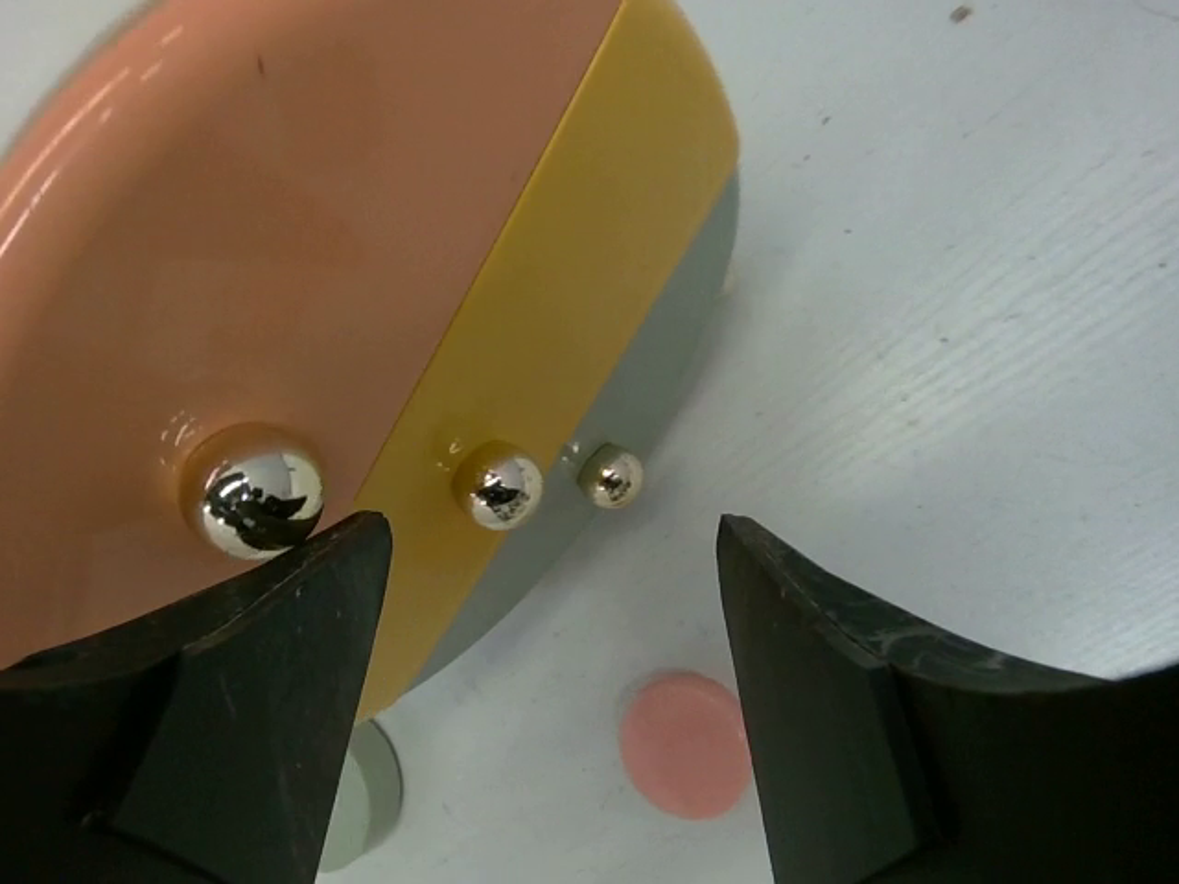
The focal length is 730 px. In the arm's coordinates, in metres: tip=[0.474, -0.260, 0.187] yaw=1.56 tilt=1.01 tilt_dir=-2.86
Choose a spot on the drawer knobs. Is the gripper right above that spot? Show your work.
Drawer knobs: at (501, 487)
Going straight down, the gripper lands at: (734, 513)
Error right in the picture ≈ -0.025 m
Error up in the picture ≈ 0.010 m
Picture right, in the arm's axes = (cos(yaw), sin(yaw)) = (cos(1.56), sin(1.56)) = (0.011, 1.000)
Picture up, in the arm's axes = (-sin(yaw), cos(yaw)) = (-1.000, 0.011)
Move = error right × picture right + error up × picture up = -0.025 × (0.011, 1.000) + 0.010 × (-1.000, 0.011) = (-0.010, -0.025) m
New position = tip + move = (0.474, -0.260) + (-0.010, -0.025) = (0.464, -0.285) m
Distance to move = √((-0.010)² + (-0.025)²) = 0.027 m
Lined up (within 0.02 m)? 0.027 ≥ 0.02, so no
